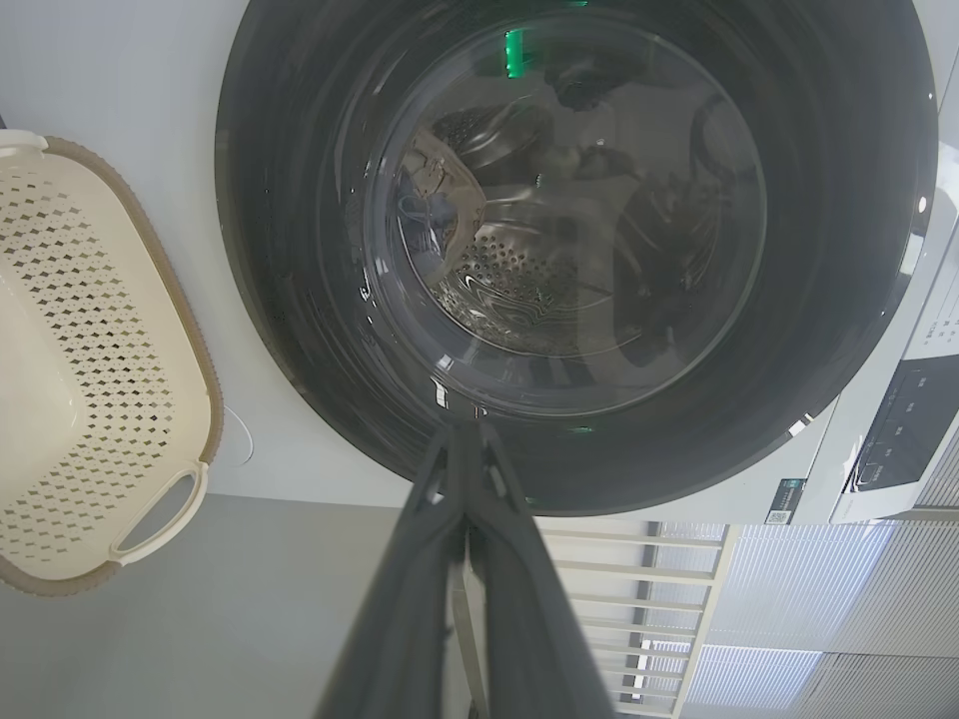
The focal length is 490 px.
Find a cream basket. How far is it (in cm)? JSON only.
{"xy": [33, 402], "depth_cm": 41.9}
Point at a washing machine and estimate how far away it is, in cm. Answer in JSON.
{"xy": [654, 231], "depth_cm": 37.1}
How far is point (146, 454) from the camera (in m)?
0.439
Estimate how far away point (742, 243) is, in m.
0.346
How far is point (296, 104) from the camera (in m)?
0.309
